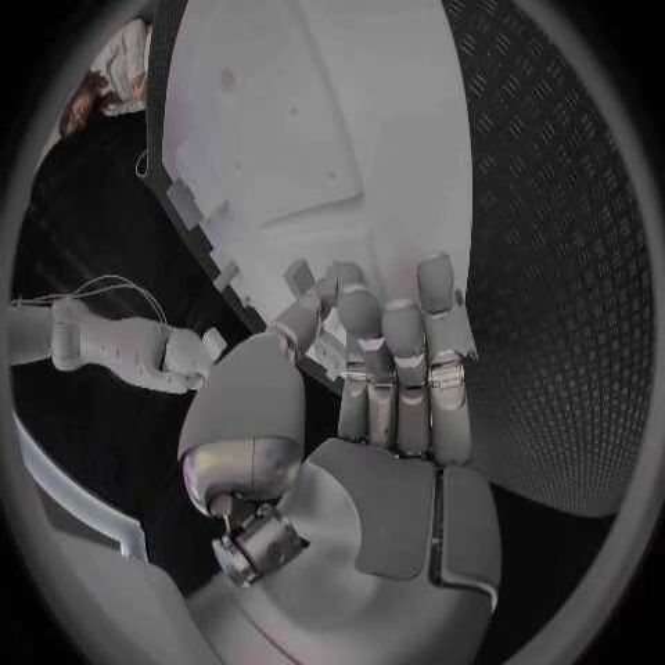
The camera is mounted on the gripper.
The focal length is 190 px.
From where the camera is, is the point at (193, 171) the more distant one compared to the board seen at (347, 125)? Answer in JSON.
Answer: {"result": true}
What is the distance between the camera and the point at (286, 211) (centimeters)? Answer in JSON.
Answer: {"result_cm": 11.0}
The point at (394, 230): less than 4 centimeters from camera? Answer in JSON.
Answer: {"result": false}
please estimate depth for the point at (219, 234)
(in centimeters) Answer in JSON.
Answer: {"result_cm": 22.5}
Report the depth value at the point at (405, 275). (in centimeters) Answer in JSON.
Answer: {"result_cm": 10.2}
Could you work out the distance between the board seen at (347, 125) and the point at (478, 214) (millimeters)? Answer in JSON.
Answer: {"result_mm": 64}
